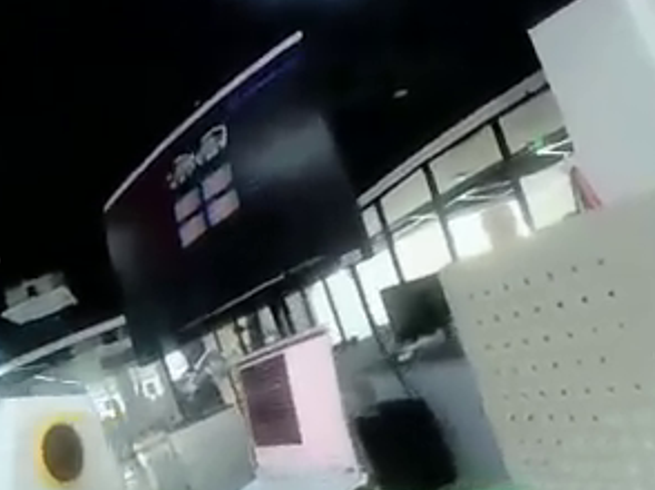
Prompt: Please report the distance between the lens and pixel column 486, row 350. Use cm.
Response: 43.0 centimeters.

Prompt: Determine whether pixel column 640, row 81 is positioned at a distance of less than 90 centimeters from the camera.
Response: No.

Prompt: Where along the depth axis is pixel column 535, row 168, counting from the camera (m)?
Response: 3.755 meters.

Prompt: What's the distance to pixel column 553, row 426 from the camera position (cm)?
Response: 36.9 centimeters.

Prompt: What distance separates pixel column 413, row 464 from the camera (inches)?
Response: 97.5 inches.

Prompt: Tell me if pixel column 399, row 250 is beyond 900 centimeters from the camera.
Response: No.

